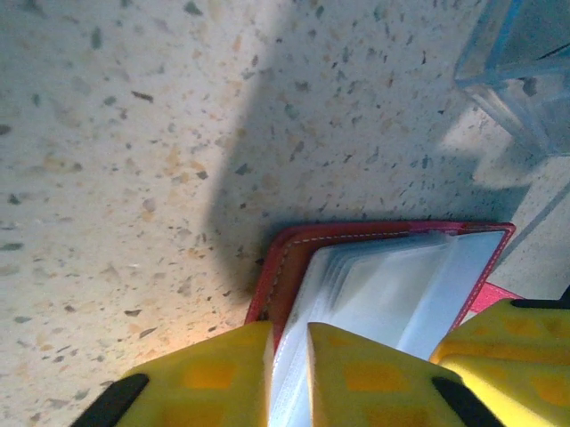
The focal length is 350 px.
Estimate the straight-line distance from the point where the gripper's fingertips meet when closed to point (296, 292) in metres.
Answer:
0.013

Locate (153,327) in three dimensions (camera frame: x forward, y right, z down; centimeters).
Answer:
(7.7, -2.9, 2.6)

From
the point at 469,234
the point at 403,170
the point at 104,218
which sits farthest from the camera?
the point at 469,234

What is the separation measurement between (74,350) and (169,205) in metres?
0.035

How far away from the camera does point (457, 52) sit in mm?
95

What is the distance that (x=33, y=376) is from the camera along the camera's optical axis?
0.065m

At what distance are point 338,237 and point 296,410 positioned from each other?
0.070 metres

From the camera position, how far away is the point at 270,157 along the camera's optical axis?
7.4 centimetres

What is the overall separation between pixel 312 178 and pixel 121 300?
0.050 meters

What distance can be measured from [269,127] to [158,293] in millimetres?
42

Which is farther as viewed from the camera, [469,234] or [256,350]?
[469,234]

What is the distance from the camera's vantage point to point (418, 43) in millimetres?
84

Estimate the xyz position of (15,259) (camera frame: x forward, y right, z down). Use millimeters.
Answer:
(54, -42, 7)

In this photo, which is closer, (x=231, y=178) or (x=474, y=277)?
(x=231, y=178)

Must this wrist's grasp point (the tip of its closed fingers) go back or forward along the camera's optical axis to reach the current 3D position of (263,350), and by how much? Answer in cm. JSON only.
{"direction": "back", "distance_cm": 2.0}

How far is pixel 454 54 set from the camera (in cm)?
9.4

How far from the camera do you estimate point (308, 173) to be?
8.3cm

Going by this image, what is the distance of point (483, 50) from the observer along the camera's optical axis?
9.8cm

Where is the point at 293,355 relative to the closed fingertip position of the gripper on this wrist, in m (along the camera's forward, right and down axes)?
(0.015, 0.001, 0.011)

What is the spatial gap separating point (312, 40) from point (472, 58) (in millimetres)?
58

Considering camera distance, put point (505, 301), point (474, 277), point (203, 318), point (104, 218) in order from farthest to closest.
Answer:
point (474, 277) → point (505, 301) → point (203, 318) → point (104, 218)

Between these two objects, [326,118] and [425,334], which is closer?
[326,118]

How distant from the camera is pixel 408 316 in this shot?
0.151 meters

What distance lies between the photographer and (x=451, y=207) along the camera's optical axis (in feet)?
0.459

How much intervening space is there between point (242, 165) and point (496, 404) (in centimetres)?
9.6

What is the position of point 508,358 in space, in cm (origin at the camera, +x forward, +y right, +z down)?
(11.2, 7.3, 4.8)

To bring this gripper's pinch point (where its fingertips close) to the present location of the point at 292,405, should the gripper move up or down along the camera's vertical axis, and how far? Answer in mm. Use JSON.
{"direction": "down", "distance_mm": 33}
